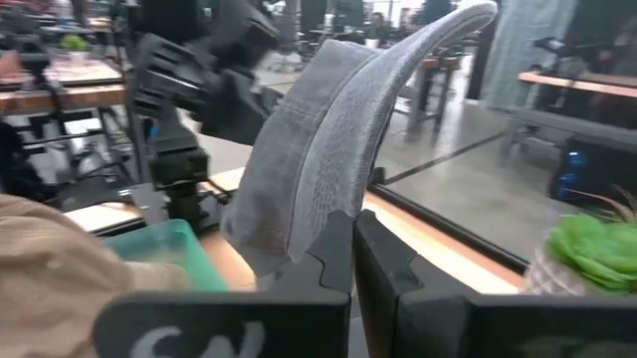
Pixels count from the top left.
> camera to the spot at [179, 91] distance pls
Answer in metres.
0.244 m from the camera.
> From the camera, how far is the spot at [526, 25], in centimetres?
The depth is 402.1 cm.
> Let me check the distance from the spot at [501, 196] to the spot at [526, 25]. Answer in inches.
Around 107.8 in, point to point.
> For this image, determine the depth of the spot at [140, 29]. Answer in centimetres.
Approximately 29.8 cm.
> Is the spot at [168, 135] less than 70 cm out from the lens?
Yes
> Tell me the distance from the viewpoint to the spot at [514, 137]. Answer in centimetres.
Estimated at 322.3 cm.
